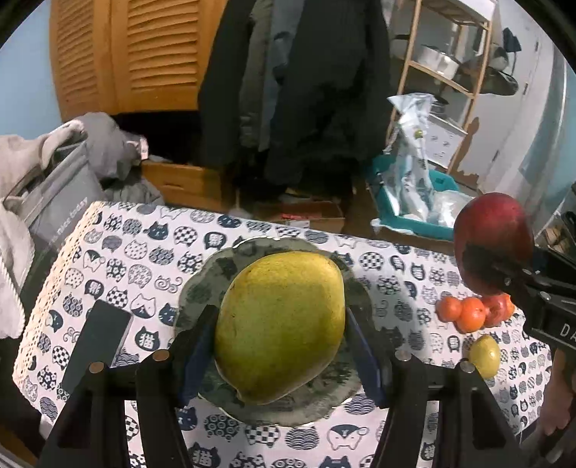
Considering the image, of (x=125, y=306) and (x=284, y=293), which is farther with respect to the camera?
(x=125, y=306)

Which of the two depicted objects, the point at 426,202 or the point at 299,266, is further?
the point at 426,202

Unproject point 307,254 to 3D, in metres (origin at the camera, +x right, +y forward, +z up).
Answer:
(0.009, 0.111, -0.010)

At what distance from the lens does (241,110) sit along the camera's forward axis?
0.487 meters

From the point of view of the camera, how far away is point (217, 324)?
9.2cm

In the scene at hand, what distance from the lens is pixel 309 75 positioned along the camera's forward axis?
388mm

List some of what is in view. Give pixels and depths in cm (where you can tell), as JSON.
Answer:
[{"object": "dark green scalloped plate", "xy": [209, 268], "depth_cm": 32.9}, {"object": "dark phone", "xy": [97, 341], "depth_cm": 22.1}, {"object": "large yellow-green mango", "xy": [282, 326], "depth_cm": 8.5}, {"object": "small yellow-green fruit", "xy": [484, 355]}, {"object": "cat-print cloth", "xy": [136, 264], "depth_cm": 31.5}]

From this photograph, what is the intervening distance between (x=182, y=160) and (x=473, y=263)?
0.874 meters

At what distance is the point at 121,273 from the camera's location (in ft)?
0.996

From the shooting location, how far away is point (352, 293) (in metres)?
0.299

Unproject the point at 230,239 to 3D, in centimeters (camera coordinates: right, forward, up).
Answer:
(-9.0, 36.3, -0.8)

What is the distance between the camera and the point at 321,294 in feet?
0.311

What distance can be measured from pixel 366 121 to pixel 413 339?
490 millimetres

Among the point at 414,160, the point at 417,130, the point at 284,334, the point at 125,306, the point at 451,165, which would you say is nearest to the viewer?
the point at 284,334

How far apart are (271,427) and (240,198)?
80.3cm

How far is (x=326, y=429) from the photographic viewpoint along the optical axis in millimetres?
210

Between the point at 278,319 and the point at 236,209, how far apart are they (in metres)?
0.865

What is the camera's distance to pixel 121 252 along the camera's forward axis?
31.7 cm
